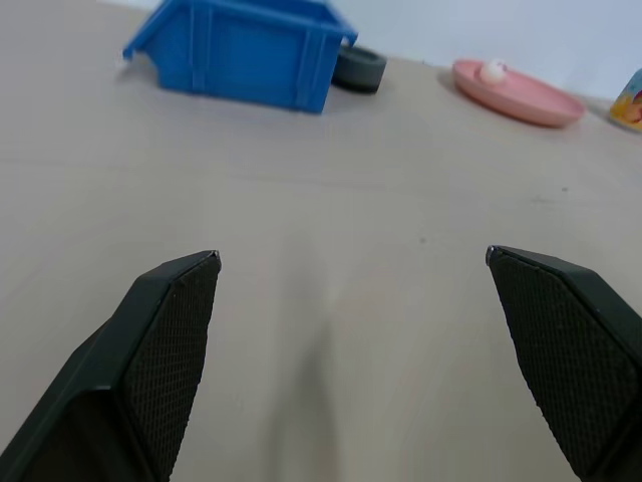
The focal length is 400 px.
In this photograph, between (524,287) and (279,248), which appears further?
(279,248)

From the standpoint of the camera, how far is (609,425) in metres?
0.061

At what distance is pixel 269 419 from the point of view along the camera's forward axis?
0.147 meters

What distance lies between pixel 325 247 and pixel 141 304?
171 millimetres

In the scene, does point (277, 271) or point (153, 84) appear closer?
point (277, 271)

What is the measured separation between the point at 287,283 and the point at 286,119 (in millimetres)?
207

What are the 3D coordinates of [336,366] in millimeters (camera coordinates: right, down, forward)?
(5, 56, 173)

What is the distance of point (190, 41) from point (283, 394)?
296 millimetres

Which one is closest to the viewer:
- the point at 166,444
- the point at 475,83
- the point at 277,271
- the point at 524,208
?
the point at 166,444

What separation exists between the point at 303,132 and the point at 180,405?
1.011 feet

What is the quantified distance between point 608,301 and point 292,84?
340 mm

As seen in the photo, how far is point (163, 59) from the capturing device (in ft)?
1.104

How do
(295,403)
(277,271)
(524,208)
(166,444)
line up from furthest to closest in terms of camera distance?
(524,208), (277,271), (295,403), (166,444)

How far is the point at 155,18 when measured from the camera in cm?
31.7

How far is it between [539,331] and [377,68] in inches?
16.86

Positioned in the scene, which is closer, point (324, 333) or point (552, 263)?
point (552, 263)

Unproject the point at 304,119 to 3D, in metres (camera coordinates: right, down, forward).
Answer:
(-0.019, -0.111, 0.373)

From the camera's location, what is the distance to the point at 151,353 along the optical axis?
0.063 m

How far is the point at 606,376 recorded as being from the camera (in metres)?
0.062

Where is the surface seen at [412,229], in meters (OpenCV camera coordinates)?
(0.060, -0.006, 0.271)

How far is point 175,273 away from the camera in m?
0.076

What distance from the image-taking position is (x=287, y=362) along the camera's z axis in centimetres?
16.9

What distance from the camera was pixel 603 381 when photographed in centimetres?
6.3
